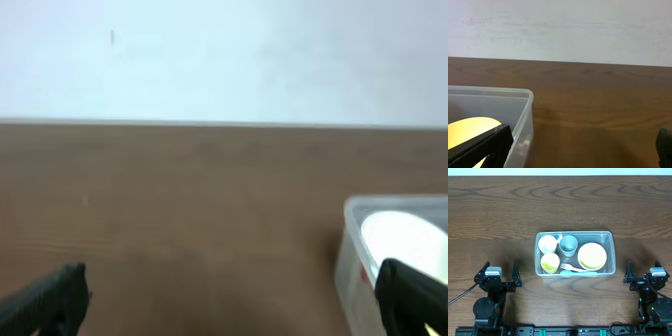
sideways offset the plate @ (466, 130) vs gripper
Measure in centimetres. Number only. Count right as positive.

-17

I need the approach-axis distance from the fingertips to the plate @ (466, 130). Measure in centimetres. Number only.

10

